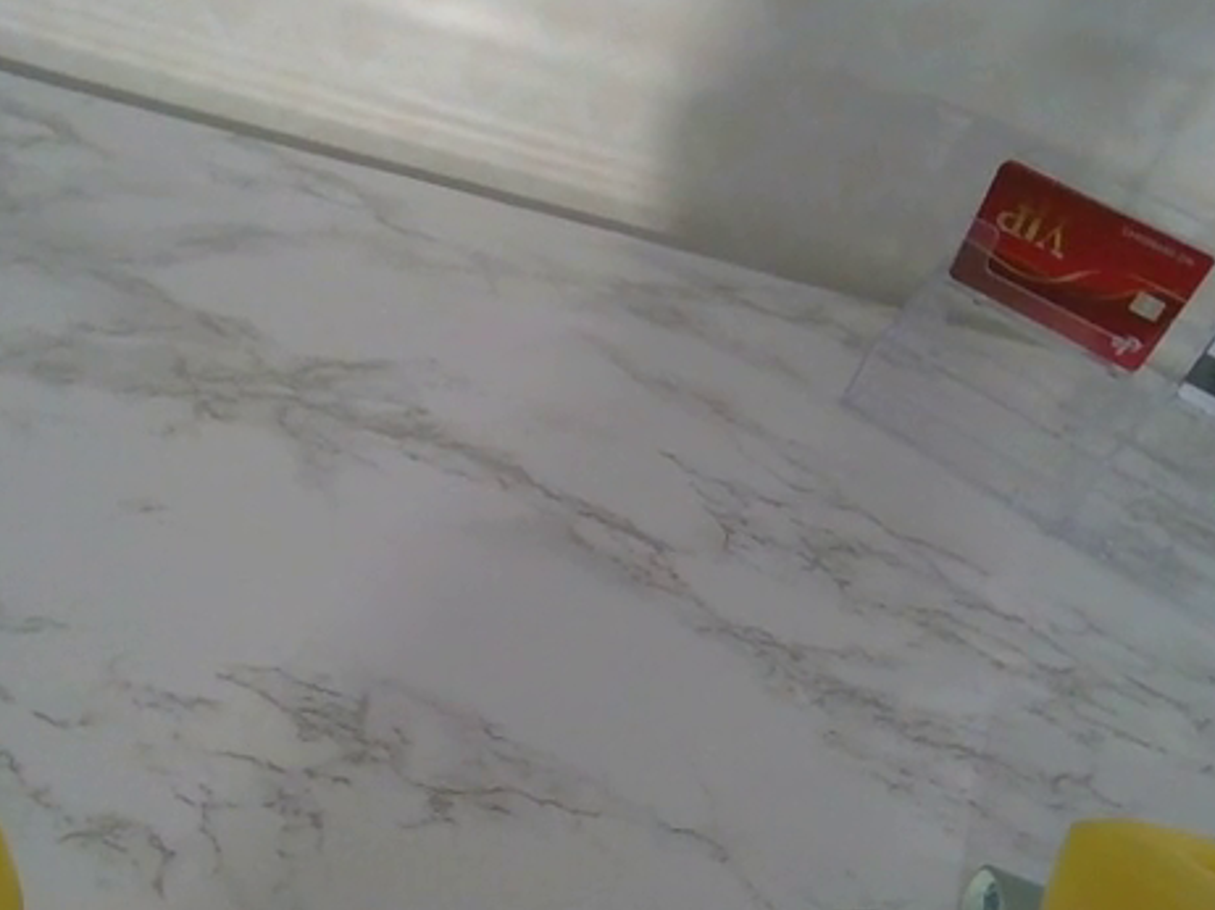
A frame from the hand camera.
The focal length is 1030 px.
Input: please estimate depth for the red credit card
(in cm)
Output: Approximately 40.5 centimeters.
Input: For the red credit card, is its width over 7 centimeters?
Output: Nope.
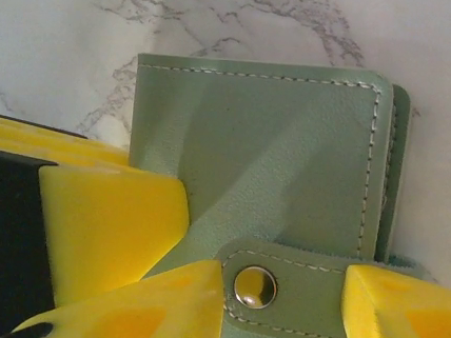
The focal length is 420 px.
Input: please estimate depth for the card holder
(in cm)
Output: Approximately 9.8 centimeters.
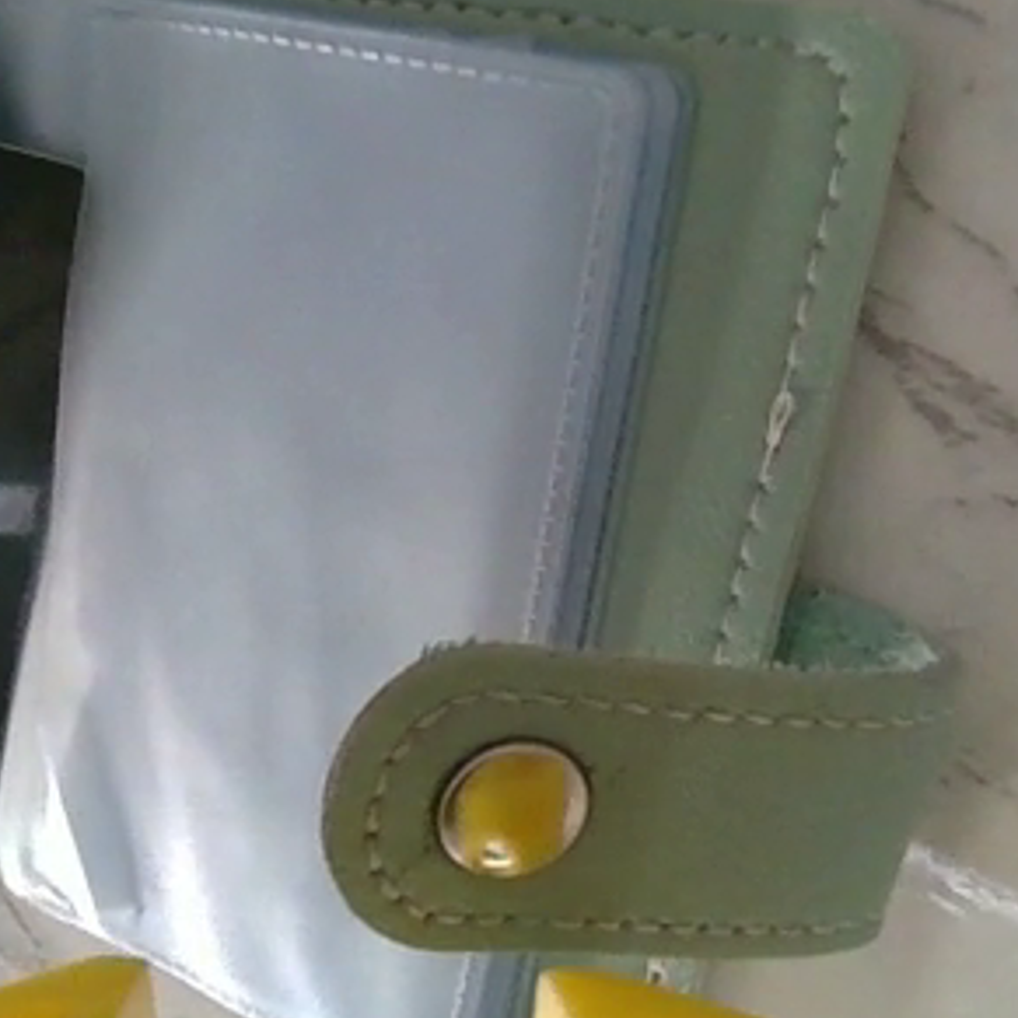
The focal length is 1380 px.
Input: please estimate depth for the strap
(in cm)
Output: Approximately 9.1 centimeters.
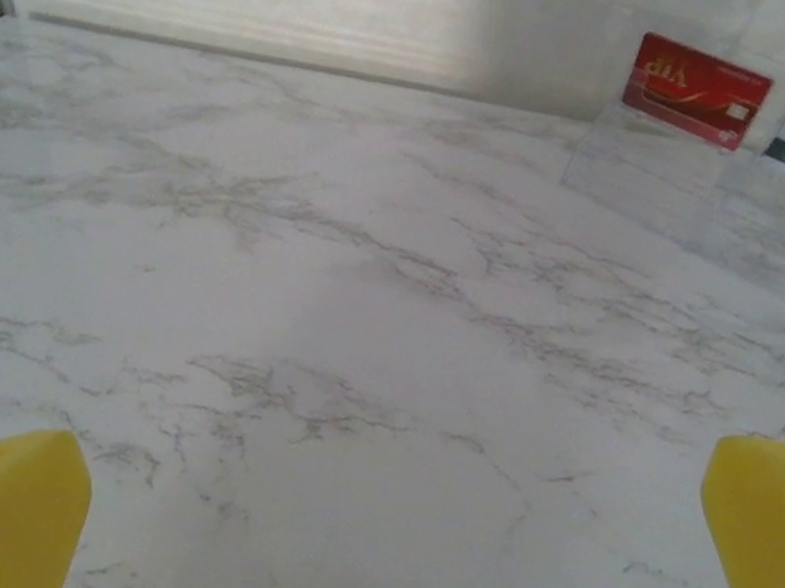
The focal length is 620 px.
Input: please estimate depth for the tabletop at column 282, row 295
(in cm)
Output: Approximately 31.1 centimeters.
